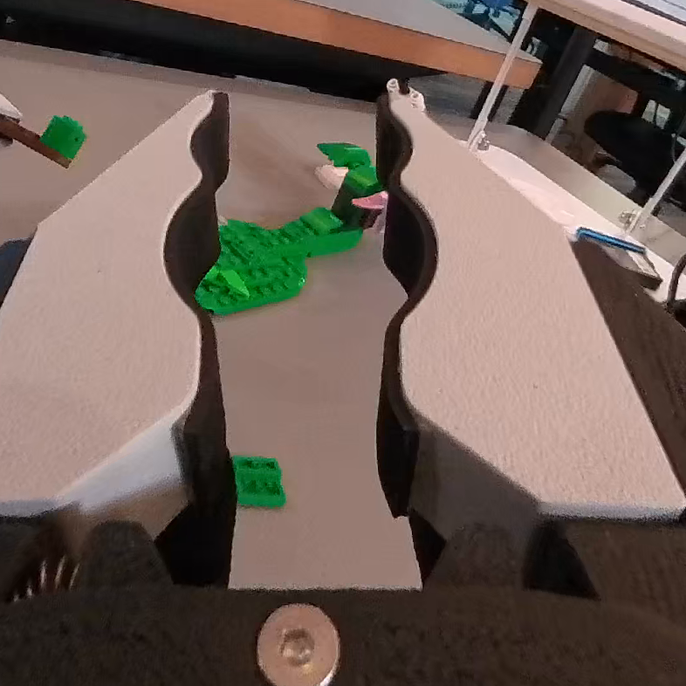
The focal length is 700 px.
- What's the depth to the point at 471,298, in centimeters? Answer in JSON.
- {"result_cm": 8.8}
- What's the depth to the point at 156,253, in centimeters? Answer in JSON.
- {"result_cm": 9.1}
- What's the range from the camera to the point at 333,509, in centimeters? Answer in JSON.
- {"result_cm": 25.4}
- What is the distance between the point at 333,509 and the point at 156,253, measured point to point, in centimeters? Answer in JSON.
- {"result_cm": 17.6}
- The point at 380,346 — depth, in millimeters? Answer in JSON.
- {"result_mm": 336}
